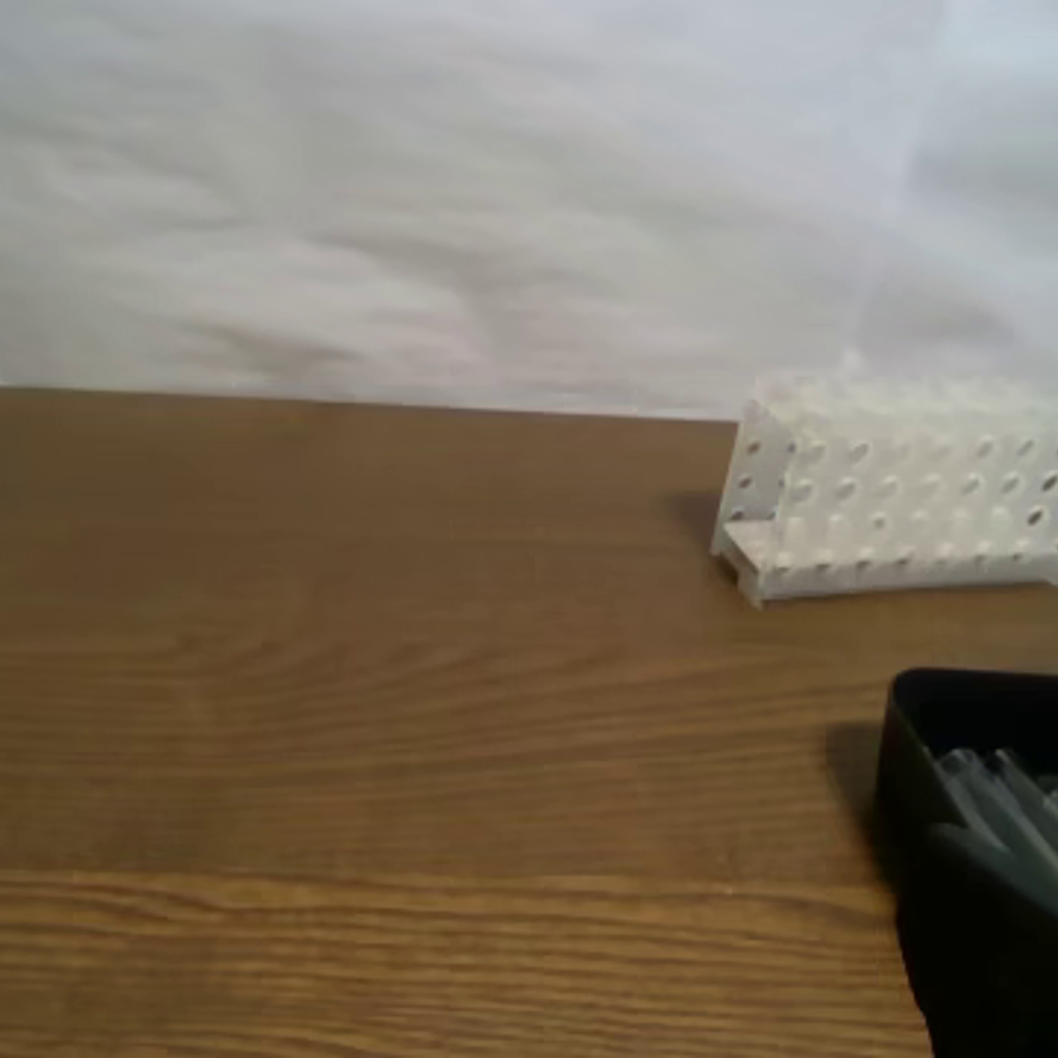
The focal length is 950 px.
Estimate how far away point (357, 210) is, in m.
0.574
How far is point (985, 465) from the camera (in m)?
0.440
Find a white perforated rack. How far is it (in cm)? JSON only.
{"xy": [909, 483], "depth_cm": 44.0}
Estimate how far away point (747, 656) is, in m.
0.421
